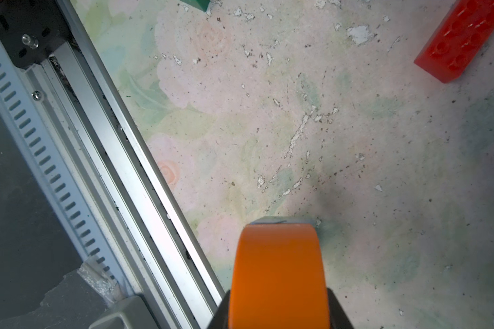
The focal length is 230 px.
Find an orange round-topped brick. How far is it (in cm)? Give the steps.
Position in the image: (278, 321)
Edges: (230, 294), (326, 294)
Apparent size = 326 - 230 = 96 px
Physical size ≈ 3.1 cm
Depth = focal length · physical size / apparent size = 230 · 3.1 / 96 = 7.4 cm
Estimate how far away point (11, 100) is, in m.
0.25
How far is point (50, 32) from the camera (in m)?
0.23
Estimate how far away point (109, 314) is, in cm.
23.1
